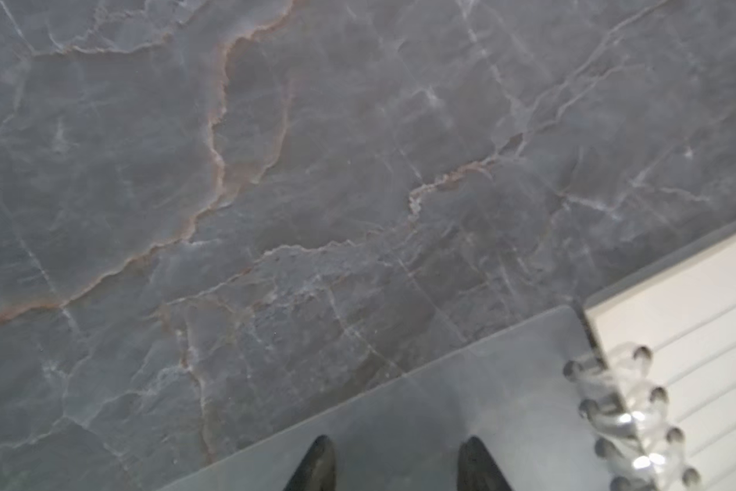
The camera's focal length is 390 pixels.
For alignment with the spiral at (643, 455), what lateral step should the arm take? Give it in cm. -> 5.9 cm to the right
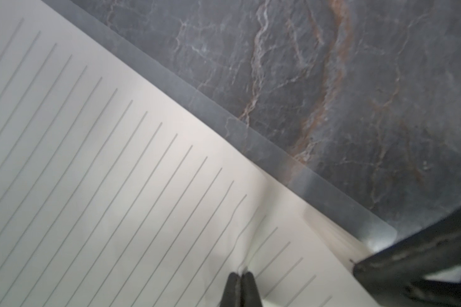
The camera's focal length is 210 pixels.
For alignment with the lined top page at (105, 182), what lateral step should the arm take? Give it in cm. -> 6.3 cm to the left
